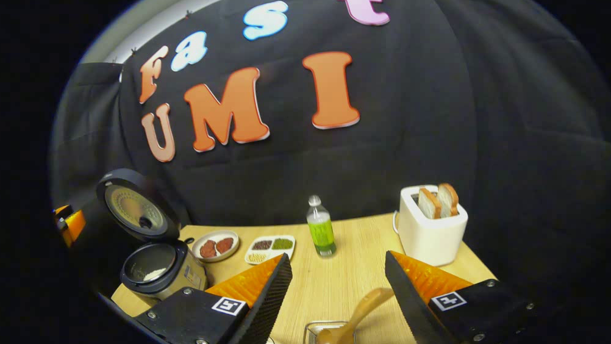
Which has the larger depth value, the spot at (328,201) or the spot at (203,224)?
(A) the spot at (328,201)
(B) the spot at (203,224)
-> (B)
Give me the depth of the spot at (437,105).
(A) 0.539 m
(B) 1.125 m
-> (A)
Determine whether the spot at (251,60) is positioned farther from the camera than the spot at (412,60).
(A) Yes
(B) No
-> (A)
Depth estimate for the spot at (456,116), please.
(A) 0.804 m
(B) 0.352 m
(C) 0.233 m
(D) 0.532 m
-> (D)
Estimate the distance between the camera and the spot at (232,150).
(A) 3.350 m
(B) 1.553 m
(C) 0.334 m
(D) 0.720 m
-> (D)
